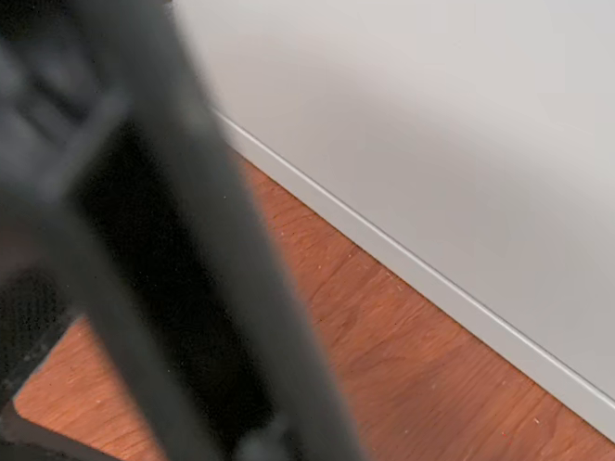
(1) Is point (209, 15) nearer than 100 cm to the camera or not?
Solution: yep
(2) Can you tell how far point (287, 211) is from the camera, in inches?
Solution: 17.8
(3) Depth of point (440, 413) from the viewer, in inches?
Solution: 13.0
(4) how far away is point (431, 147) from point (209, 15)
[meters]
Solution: 0.206
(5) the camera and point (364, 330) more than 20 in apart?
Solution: nope
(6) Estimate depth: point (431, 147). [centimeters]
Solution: 34.9
